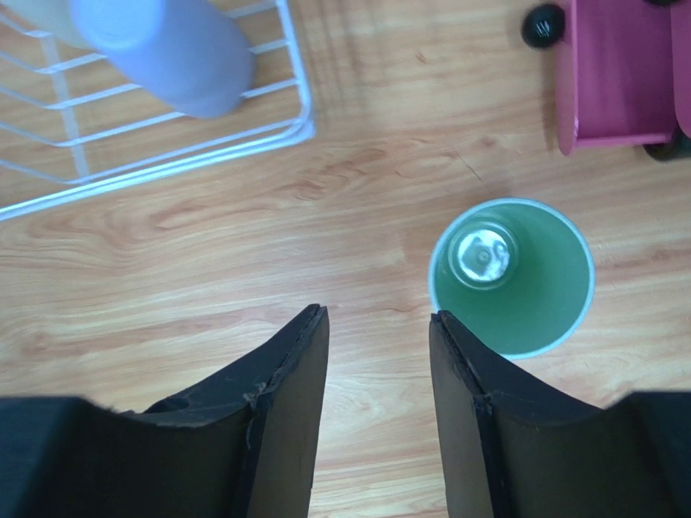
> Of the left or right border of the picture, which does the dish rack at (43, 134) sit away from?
right
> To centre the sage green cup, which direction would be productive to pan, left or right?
right
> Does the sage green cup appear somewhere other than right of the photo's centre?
no
